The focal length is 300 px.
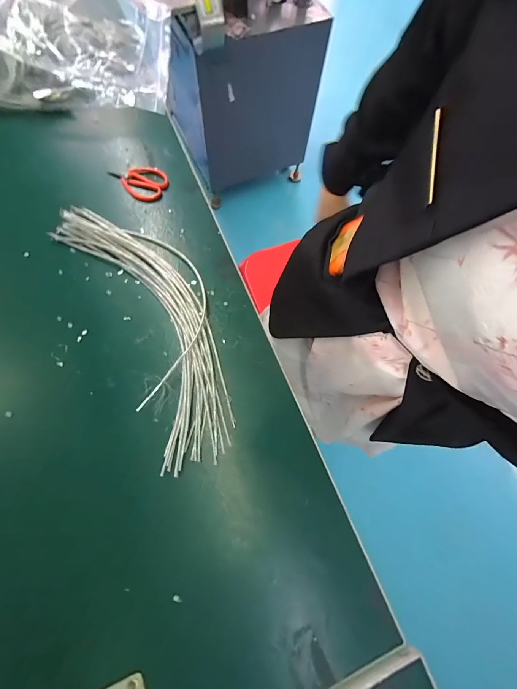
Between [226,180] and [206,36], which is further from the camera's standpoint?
[226,180]

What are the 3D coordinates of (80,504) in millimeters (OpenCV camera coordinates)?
(-269, 242, 459)

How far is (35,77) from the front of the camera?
0.636m

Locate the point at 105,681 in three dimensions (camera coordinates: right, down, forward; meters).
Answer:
(-0.162, 0.356, 0.320)

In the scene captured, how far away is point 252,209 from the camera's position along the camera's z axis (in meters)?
1.595

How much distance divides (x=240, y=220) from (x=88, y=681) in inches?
63.96

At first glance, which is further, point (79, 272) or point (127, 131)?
point (127, 131)

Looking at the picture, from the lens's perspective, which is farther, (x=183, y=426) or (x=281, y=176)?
(x=281, y=176)

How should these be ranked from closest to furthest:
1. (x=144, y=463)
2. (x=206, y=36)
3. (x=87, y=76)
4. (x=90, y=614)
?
(x=90, y=614) < (x=144, y=463) < (x=87, y=76) < (x=206, y=36)

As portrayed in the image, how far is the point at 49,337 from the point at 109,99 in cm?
47.9

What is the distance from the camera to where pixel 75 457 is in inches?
20.28

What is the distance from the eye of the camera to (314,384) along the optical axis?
52.8cm

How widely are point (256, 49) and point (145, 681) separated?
1.485 m

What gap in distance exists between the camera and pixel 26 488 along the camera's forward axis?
0.451 meters

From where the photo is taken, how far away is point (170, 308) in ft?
1.500

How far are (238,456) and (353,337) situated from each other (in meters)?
0.324

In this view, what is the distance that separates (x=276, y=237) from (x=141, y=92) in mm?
1185

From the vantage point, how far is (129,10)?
0.667 m

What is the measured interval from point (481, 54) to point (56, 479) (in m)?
0.651

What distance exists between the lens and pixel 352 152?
424 millimetres

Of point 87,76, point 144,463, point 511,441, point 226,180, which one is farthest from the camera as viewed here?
point 226,180

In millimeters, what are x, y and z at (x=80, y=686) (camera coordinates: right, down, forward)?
(-189, 361, 320)

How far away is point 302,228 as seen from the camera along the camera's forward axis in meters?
1.749
